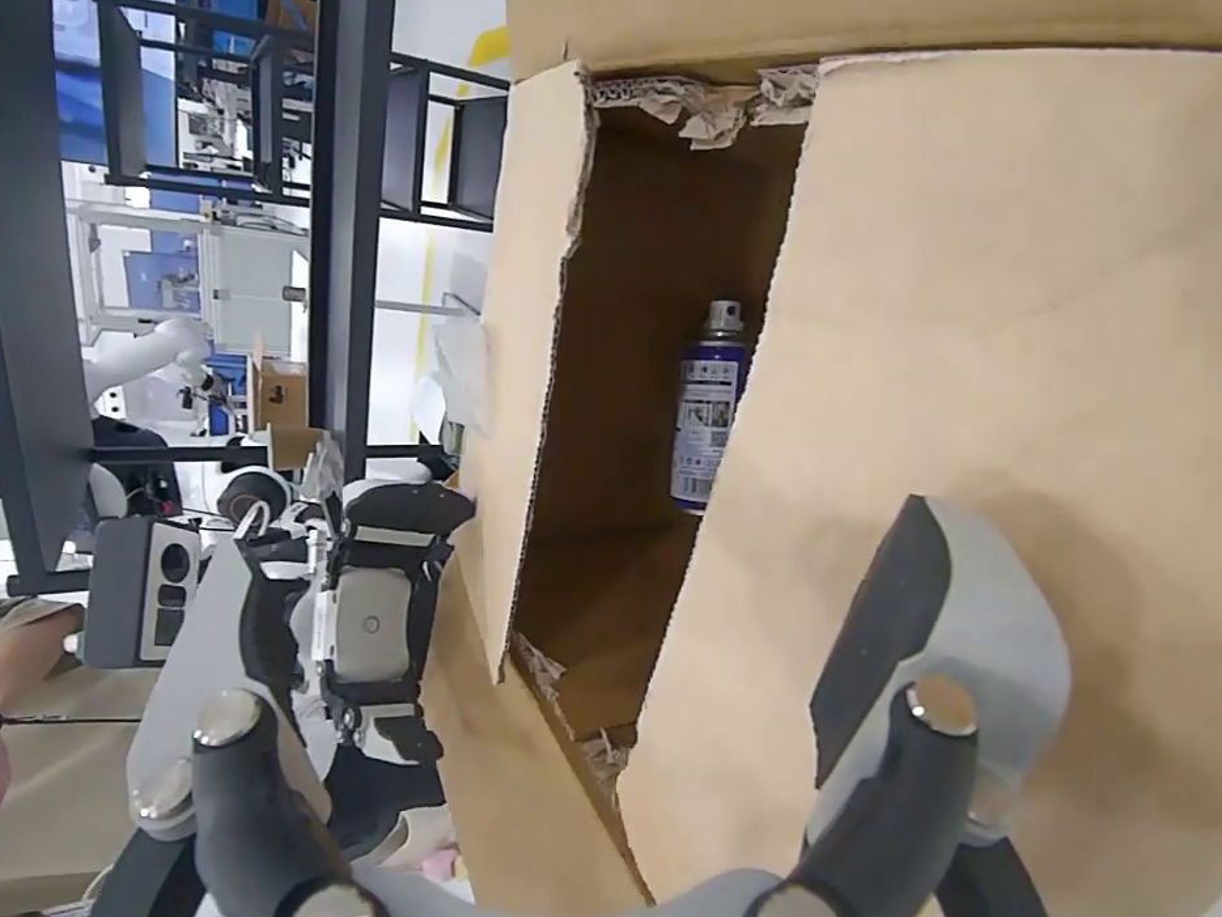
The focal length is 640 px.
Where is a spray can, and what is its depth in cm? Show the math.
Location: (712, 416)
Edges: (687, 510), (725, 300)
Size in pixels = √((725 − 687)² + (510 − 300)²) = 213 px
Real size ≈ 11.7 cm
Depth = focal length × real size / size in pixels = 640 × 11.7 / 213 = 35.2 cm
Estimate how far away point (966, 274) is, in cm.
10.9
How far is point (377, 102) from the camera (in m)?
0.604
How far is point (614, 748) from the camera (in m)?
0.254
